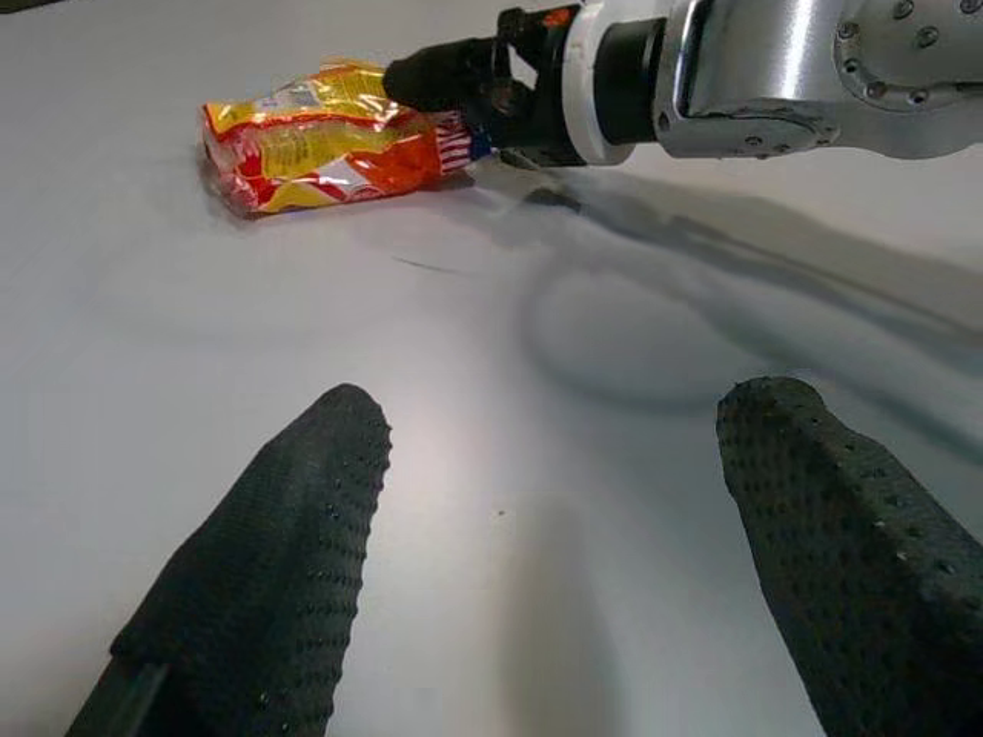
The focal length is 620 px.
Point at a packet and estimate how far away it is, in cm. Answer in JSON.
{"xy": [330, 137], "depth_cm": 26.5}
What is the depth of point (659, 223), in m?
0.259
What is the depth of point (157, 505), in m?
0.147
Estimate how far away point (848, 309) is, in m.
0.222
